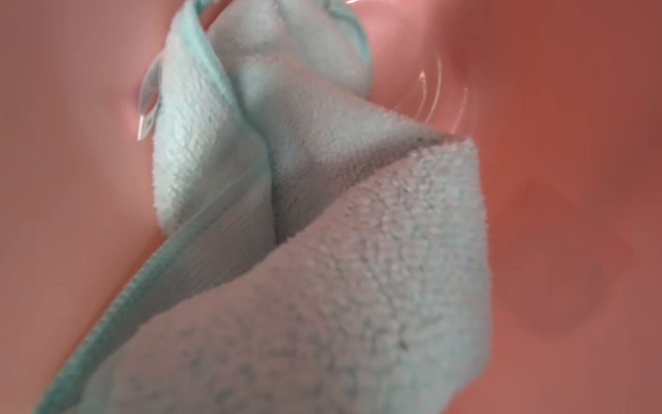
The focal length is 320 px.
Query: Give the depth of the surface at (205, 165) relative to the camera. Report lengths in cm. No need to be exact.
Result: roughly 11 centimetres
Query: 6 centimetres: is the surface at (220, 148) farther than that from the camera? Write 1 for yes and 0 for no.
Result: 1
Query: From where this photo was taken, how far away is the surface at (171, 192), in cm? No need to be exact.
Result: roughly 11 centimetres
